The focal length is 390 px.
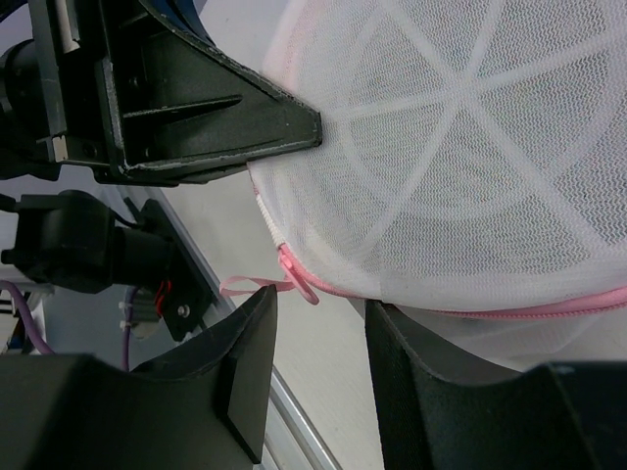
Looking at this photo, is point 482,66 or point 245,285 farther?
point 245,285

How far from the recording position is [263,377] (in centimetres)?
11.4

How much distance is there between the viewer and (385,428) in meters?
0.101

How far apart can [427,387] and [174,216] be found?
0.463 metres

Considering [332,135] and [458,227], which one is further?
[332,135]

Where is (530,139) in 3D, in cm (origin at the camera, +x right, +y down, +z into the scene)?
(5.7, -2.8, 10.5)

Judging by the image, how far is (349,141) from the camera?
0.137 m

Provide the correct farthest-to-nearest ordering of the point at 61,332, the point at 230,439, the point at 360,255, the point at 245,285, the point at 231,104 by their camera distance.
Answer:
1. the point at 61,332
2. the point at 245,285
3. the point at 231,104
4. the point at 360,255
5. the point at 230,439

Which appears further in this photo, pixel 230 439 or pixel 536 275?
pixel 536 275

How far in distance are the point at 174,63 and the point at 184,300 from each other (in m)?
0.301

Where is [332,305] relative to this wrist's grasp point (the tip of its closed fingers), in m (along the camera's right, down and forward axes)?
(0.010, 0.034, 0.157)

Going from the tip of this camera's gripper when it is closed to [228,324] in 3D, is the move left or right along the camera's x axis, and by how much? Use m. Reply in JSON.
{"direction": "left", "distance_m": 0.024}

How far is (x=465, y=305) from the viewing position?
0.373ft

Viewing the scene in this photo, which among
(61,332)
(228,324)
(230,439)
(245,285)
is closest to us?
(230,439)

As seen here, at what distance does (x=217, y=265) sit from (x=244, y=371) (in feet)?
1.092

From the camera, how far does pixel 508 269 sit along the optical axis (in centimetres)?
10.5

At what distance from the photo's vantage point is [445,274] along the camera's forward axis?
11.3cm

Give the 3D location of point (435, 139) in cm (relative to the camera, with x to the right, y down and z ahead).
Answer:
(3.5, -3.1, 11.8)

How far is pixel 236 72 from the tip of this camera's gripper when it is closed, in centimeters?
9.0

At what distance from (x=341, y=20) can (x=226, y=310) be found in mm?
304

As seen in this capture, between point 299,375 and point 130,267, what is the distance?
21.5 centimetres

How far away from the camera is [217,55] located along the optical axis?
0.152 metres

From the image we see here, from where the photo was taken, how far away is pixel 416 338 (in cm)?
9.6

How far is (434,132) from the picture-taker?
11.9cm

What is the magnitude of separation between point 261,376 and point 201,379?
46 mm

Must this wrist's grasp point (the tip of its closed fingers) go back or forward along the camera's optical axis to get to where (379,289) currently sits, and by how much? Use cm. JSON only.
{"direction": "back", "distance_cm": 2.5}

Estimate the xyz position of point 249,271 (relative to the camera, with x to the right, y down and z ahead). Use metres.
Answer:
(-0.070, 0.030, 0.375)
